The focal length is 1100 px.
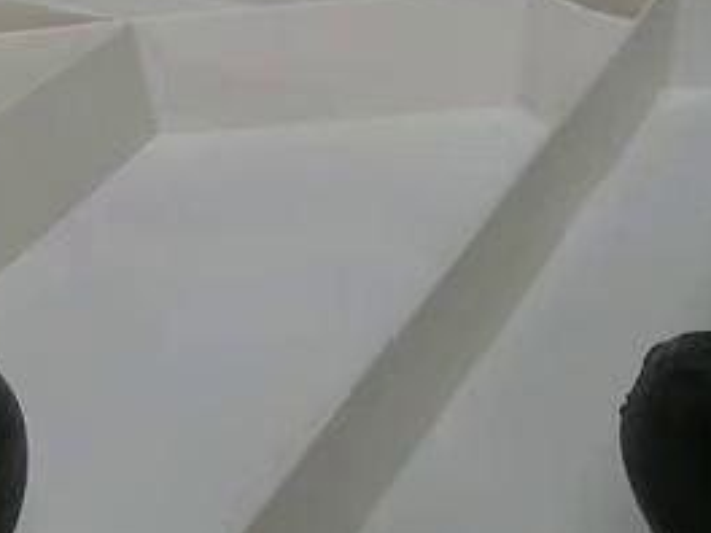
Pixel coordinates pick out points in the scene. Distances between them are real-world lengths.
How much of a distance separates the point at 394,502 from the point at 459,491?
0.011 m

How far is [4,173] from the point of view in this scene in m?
0.232

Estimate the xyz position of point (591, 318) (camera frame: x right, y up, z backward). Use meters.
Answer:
(0.043, -0.010, -0.205)

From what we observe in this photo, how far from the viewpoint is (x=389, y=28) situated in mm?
258

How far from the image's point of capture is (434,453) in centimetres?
18.2

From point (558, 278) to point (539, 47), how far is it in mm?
68

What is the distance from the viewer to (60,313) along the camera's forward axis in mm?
224

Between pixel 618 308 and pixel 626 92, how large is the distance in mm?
55

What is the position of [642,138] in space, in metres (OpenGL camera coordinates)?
(0.062, 0.027, -0.247)

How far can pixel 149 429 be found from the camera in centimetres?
19.6

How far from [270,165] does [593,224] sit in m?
0.077

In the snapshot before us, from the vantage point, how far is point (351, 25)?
0.257m

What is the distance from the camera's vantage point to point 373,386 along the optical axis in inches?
6.50

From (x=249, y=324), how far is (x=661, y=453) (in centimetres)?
12.7

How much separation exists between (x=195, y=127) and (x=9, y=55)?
0.159ft

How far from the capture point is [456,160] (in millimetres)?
251

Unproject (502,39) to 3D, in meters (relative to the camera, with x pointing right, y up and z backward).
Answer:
(0.034, 0.052, -0.260)

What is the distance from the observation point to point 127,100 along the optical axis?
0.853ft
